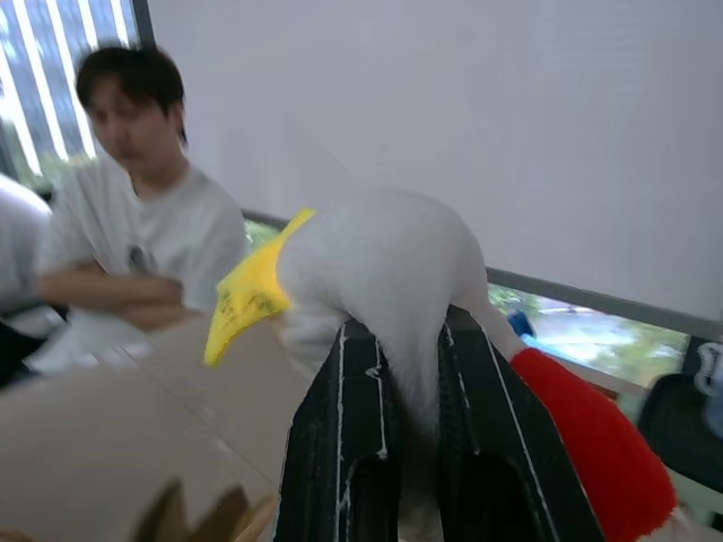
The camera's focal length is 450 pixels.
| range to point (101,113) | 85.7 centimetres |
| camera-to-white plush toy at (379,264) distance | 8.3 centimetres |
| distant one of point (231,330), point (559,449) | point (231,330) |
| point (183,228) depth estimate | 91.2 centimetres |
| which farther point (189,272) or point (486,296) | point (189,272) |
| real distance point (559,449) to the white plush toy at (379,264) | 4.2 centimetres |
